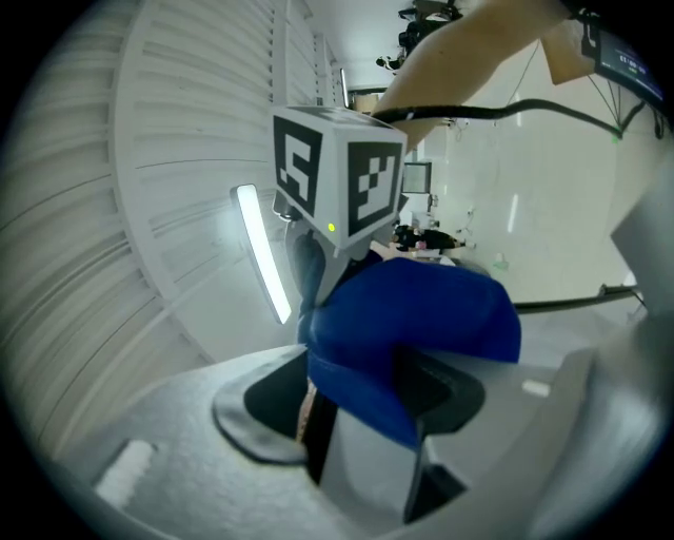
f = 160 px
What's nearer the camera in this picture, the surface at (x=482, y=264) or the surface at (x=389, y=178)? the surface at (x=389, y=178)
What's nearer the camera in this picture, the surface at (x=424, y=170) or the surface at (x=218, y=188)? the surface at (x=218, y=188)
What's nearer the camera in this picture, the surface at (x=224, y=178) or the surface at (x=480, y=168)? the surface at (x=224, y=178)
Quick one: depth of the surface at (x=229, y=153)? 967mm
